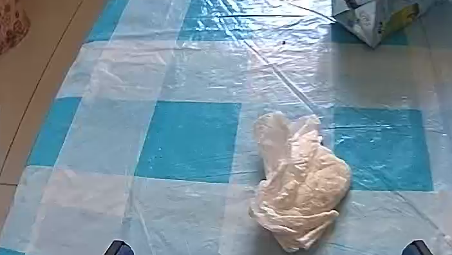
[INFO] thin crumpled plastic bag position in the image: <300, 183>
